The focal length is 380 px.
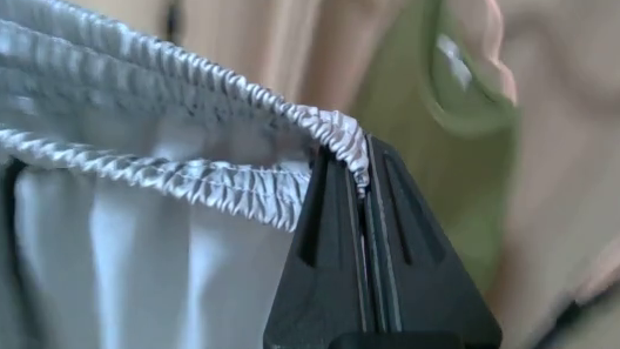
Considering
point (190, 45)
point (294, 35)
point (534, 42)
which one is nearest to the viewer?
point (534, 42)

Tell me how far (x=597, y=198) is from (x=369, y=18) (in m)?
0.424

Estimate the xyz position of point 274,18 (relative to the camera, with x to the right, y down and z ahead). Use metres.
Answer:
(-0.062, -0.277, 0.672)

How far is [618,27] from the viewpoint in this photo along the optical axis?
1.364 feet

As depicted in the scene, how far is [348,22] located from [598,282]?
555 millimetres

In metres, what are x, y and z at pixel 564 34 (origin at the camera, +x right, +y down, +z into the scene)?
(0.314, -0.172, 0.444)

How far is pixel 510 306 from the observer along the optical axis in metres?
0.636

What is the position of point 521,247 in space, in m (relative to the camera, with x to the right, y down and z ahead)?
(0.337, 0.116, 0.586)

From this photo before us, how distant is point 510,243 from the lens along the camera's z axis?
60.2cm

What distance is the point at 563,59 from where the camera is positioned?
0.459 meters

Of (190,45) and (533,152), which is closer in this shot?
(533,152)

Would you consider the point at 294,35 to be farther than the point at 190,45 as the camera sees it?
No

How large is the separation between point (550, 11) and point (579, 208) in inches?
10.65

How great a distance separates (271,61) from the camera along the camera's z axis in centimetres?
70.9

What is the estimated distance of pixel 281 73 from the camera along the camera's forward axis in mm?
695

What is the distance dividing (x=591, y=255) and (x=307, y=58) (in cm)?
55.0

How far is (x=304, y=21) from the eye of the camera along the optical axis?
653 mm

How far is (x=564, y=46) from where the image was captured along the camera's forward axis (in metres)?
0.451

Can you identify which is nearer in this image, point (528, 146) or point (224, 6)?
point (528, 146)

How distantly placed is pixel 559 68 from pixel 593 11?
7.3 centimetres

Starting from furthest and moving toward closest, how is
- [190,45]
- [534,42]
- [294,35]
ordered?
[190,45] > [294,35] > [534,42]

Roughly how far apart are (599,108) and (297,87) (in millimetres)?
485

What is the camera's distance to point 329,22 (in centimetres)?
67.0
